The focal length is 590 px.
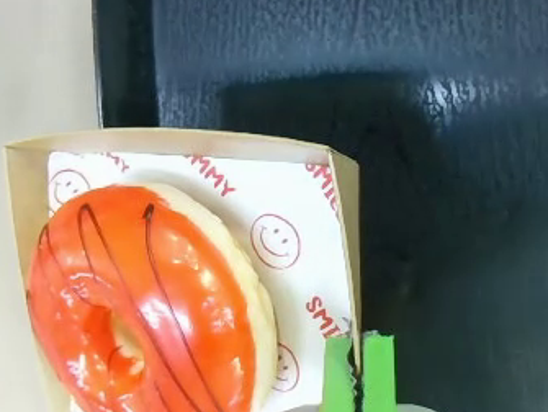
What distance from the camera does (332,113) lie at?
0.260 metres

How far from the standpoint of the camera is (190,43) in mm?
274

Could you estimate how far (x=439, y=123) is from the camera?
0.246 metres

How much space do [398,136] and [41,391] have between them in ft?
0.976

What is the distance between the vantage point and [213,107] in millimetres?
278

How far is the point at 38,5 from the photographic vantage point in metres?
0.300

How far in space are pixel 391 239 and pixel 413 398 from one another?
0.281 ft

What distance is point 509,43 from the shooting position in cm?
22.7

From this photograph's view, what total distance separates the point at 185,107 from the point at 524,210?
0.540 ft

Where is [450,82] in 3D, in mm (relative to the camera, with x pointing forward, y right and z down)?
(240, 74, -53)

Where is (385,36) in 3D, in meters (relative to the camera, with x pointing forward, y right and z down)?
(0.244, 0.046, -0.073)

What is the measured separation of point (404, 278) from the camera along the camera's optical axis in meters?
0.268

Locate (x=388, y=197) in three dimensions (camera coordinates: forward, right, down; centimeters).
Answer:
(26.1, 5.1, -0.4)

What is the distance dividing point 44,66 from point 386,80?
0.188 meters

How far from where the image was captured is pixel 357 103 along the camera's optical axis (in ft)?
0.837

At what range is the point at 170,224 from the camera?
148 mm

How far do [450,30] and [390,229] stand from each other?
9.3 cm

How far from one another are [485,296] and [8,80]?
0.283m
